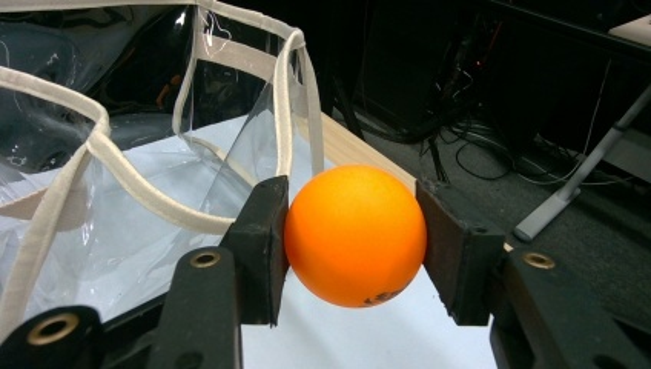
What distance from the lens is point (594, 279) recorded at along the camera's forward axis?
1.165 metres

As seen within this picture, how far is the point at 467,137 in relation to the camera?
1764 millimetres

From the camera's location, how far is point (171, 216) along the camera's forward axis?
0.439 feet

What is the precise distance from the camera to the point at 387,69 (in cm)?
153.1

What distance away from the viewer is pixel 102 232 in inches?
12.90

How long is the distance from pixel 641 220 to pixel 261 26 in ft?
5.966

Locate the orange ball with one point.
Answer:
(353,234)

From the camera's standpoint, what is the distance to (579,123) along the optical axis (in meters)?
1.548

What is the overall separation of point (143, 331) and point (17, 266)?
15.2 centimetres

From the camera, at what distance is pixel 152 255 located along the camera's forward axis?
315mm

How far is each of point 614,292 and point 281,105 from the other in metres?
1.447

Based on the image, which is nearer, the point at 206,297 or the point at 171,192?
the point at 206,297

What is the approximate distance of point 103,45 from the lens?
282 mm

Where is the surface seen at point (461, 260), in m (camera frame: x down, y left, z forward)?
(0.017, -0.029, 0.072)

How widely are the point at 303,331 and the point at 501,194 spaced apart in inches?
55.78

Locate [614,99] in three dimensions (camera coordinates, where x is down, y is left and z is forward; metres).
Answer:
(-0.337, -1.154, 1.319)

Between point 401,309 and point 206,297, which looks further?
point 401,309

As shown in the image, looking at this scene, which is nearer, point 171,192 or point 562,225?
point 171,192
